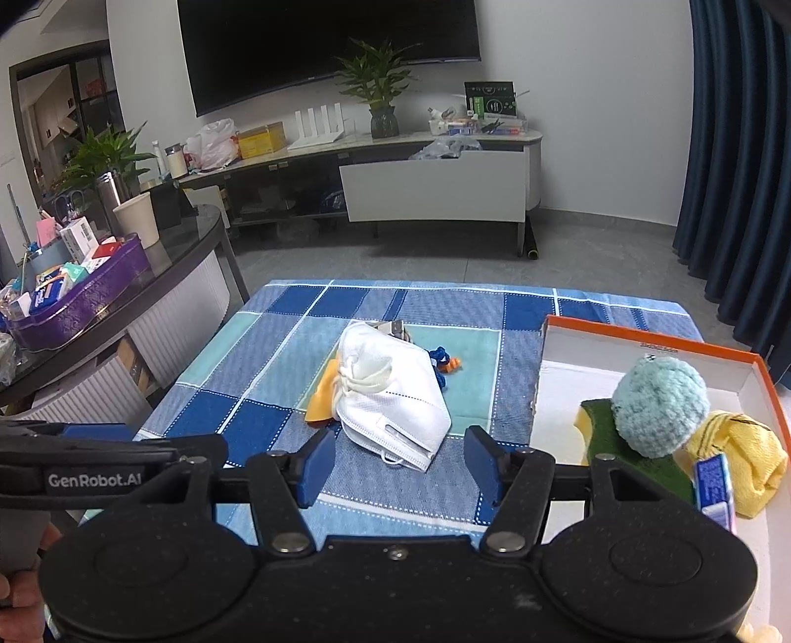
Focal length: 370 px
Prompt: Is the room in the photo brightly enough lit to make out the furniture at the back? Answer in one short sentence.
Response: Yes, the room is lit well enough to make out the furniture at the back.

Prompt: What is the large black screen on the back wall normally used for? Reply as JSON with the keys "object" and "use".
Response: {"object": "television", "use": "watching programmes and videos"}

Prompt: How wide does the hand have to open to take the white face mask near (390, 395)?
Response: About 0.094 metres, judging by the image.

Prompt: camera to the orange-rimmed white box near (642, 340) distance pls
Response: Its depth is about 0.268 metres.

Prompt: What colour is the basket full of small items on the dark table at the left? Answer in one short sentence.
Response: The basket is purple.

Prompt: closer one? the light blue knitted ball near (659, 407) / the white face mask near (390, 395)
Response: The light blue knitted ball is the nearer one.

